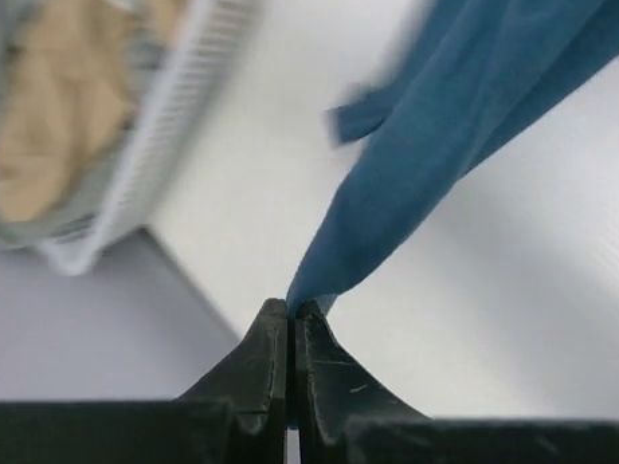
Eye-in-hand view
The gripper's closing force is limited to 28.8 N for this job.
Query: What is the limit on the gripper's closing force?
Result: 28.8 N
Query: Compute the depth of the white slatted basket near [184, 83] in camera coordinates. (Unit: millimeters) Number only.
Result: 426
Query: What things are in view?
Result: A black gripper, a piece of blue fabric, and a white basket with tan and grey-green items in it are in view.
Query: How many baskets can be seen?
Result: There is one basket in view.
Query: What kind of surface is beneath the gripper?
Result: A plain, pale flat surface
